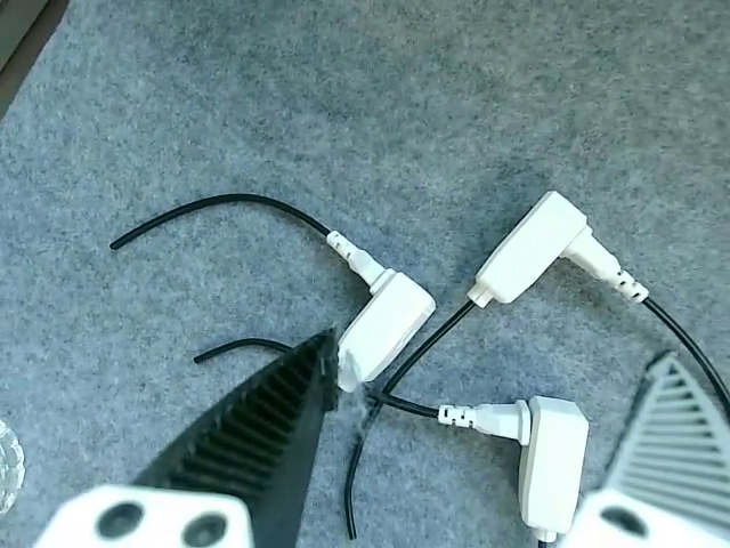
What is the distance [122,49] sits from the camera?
0.28 meters

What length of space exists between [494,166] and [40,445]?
27.6cm

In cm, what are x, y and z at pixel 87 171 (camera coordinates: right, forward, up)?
(-15.0, 28.0, 5.6)

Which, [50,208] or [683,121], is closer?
[683,121]

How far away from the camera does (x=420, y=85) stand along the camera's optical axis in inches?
9.91

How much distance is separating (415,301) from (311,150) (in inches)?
3.82

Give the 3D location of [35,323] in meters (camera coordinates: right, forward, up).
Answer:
(-0.178, 0.281, -0.026)

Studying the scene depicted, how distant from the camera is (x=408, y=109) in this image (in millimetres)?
252

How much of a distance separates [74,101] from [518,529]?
0.31 m

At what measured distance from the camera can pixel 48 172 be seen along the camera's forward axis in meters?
0.28

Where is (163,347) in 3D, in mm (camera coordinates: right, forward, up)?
(-104, 268, -37)

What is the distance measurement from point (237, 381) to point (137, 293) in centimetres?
7.1

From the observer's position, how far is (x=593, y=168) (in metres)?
0.24

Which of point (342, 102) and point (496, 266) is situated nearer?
point (496, 266)

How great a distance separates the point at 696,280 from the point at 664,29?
0.378ft

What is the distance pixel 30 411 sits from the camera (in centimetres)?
27.8

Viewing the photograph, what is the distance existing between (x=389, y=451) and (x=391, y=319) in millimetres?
70

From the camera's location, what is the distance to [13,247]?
0.28 metres

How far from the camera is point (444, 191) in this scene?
24.8 centimetres

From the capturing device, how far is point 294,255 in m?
0.26

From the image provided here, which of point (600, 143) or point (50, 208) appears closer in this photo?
point (600, 143)
